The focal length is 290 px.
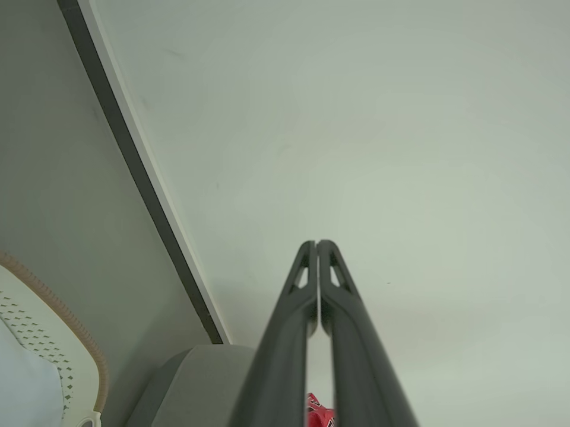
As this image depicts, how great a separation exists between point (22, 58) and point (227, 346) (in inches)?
26.73

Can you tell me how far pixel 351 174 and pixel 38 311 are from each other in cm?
56.2

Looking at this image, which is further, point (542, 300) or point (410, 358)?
point (410, 358)

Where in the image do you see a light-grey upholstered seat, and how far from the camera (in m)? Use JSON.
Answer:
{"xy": [198, 385], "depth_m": 0.602}

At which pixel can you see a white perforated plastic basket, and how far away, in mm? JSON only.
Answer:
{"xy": [19, 314], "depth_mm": 375}

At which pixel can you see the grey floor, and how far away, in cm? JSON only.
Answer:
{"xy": [7, 147], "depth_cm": 46.6}

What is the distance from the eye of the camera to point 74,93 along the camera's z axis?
0.59 m

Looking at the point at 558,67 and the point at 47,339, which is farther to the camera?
the point at 558,67

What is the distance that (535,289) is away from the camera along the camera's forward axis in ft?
2.27

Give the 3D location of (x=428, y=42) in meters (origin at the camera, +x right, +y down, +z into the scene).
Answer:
(0.251, -0.300, 0.490)

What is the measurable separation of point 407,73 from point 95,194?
2.146 ft

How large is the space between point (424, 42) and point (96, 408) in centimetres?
76.7

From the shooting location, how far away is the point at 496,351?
2.711 ft

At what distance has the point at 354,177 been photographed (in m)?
0.63

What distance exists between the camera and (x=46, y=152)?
52.7 cm

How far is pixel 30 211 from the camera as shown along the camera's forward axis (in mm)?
490

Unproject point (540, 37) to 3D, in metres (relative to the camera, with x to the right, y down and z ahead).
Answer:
(0.437, -0.305, 0.451)

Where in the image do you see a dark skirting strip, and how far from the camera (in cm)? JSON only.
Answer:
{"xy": [138, 172], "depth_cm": 70.8}

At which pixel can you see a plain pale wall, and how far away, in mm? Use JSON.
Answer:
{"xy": [435, 147], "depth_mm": 573}

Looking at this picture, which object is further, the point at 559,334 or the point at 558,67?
the point at 559,334

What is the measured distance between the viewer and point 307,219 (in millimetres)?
703

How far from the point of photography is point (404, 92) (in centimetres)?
53.5
